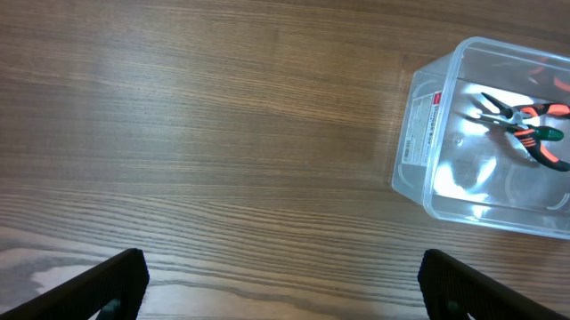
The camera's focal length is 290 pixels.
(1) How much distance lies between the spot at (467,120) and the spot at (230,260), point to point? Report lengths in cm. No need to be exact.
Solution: 37 centimetres
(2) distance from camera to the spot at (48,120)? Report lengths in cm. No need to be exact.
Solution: 33 centimetres
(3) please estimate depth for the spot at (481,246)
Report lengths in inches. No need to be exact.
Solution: 16 inches
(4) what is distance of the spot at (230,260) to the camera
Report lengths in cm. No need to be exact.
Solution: 37 centimetres
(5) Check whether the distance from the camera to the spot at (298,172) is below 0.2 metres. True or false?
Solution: false
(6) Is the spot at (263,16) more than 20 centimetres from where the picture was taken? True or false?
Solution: true
